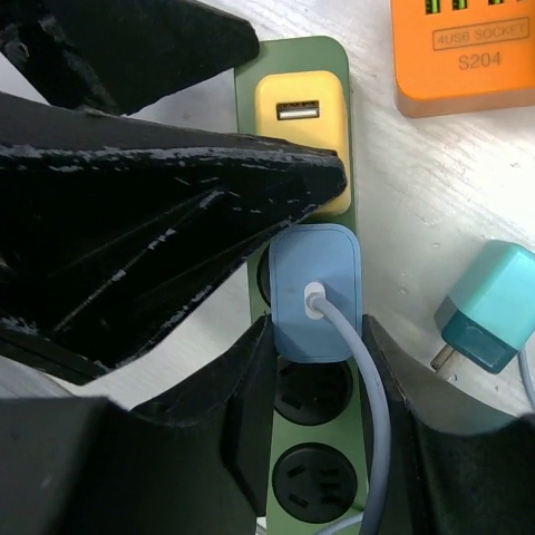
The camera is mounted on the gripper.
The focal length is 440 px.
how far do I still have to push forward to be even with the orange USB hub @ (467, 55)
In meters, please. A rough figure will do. Looks like 0.08 meters.
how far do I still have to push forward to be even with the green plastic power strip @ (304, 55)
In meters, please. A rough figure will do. Looks like 0.09 meters.
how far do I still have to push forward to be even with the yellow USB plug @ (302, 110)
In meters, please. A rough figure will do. Looks like 0.04 meters.
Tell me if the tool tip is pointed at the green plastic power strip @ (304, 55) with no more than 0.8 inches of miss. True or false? false
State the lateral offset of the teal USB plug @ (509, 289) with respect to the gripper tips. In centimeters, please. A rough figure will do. It's 7 centimeters right.
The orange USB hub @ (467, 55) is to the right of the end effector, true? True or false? true
